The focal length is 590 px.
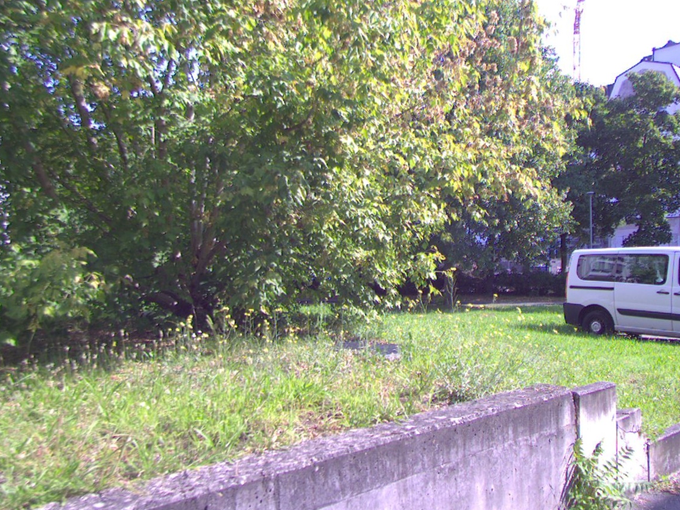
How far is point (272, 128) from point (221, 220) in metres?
1.03

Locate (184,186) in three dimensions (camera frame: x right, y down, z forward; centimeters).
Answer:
(-145, -61, 554)

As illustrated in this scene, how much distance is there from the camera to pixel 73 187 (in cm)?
701

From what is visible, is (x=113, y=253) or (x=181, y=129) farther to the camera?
(x=181, y=129)

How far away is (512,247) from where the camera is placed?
770 inches

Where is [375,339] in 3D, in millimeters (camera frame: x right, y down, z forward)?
(337, 777, 5621)

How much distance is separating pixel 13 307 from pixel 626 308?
1123 centimetres

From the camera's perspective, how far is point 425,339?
5163 millimetres

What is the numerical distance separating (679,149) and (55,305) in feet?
91.0

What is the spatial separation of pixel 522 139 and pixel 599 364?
2.79 metres

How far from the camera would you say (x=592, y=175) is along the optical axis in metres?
26.5

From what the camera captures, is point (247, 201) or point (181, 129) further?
point (181, 129)

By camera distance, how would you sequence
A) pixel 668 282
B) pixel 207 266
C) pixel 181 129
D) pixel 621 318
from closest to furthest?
pixel 181 129 < pixel 207 266 < pixel 668 282 < pixel 621 318

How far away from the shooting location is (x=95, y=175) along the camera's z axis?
234 inches

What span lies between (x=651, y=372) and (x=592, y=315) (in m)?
5.78

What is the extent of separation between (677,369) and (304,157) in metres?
5.57

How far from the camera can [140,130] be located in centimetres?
479

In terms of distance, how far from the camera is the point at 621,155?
26371mm

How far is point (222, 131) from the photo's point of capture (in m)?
6.06

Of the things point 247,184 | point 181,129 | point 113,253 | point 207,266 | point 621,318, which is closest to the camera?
point 247,184

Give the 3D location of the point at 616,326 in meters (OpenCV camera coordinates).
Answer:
(5.73, 1.42, 12.08)

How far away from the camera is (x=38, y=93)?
4131 mm
